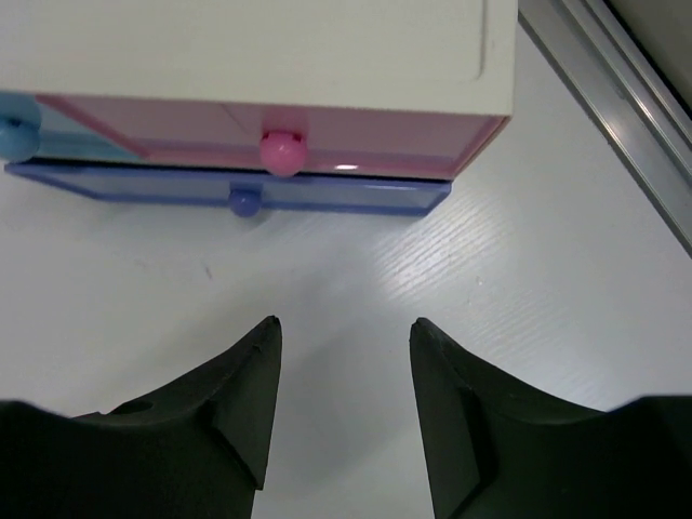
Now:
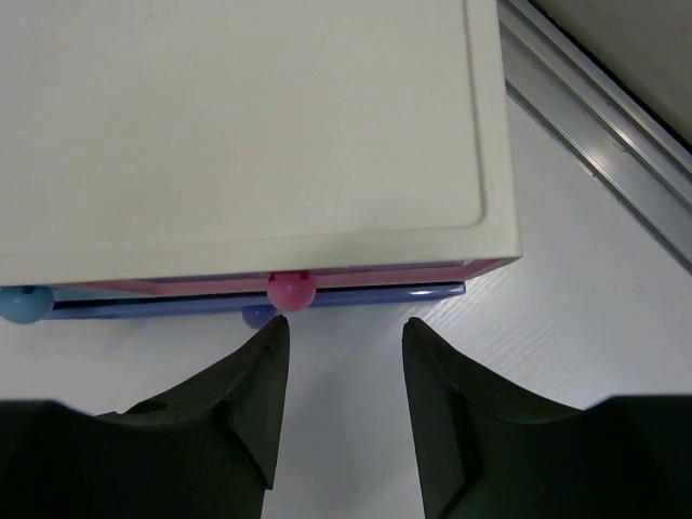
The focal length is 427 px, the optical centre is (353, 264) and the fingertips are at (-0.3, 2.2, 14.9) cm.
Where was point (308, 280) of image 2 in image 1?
[300, 142]
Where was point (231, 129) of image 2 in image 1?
out of view
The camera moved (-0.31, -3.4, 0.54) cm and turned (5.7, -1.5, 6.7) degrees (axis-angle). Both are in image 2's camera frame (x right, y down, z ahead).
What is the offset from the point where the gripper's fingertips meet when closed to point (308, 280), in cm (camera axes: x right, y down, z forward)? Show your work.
Same point in image 1: (300, 142)
Lens distortion: small
With the camera's turn undone = (300, 142) rotated by (-5.7, 1.5, -6.7) degrees = (301, 193)
Parallax in y = 193 - 280 = -87 px
Pixels from centre = 193 - 264 = -71 px
Depth = (focal length * move down - pixels from centre * move ahead) / parallax = (427 * (-3.4) - (-71) * 0.54) / (-87) = (-1451.8 - (-38.34)) / (-87) = -1413.46 / (-87) = 16.2 cm
Right of the camera = (x - centre x) * depth / focal length = (308 - 353) * 16.2 / 427 = -1.7 cm
Down from the camera = (y - centre y) * depth / focal length = (280 - 264) * 16.2 / 427 = 0.6 cm
Offset = (right, down, depth) - fingertips = (-1.7, 0.6, 16.2) - (-0.3, 2.2, 14.9) = (-1.4, -1.6, 1.3) cm
Would closing now pinch that exact spot? no
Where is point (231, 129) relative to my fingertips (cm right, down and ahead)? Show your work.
Same point in image 1: out of view, so can't triangulate
Estimated depth ≈ 13.4 cm
Right of the camera = (x - centre x) * depth / focal length = (231 - 353) * 13.4 / 427 = -3.8 cm
Down from the camera = (y - centre y) * depth / focal length = (129 - 264) * 13.4 / 427 = -4.2 cm
Offset = (right, down, depth) - fingertips = (-3.8, -4.2, 13.4) - (-0.3, 2.2, 14.9) = (-3.5, -6.4, -1.5) cm
Would closing now pinch that exact spot? no
